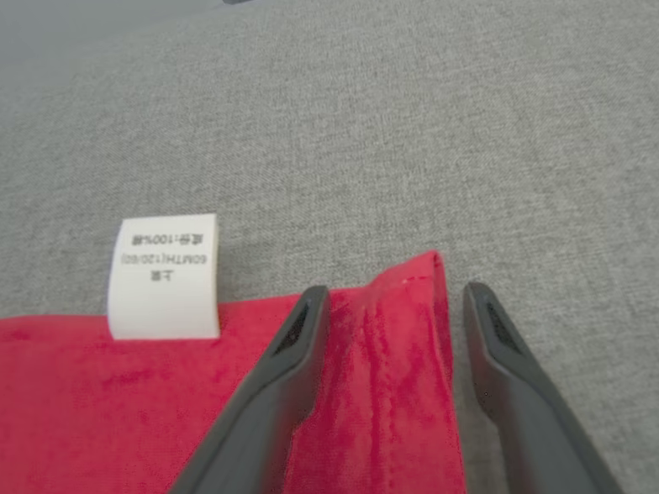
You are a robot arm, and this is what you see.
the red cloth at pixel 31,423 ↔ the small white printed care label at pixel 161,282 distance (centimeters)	5
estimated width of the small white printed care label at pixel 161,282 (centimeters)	3
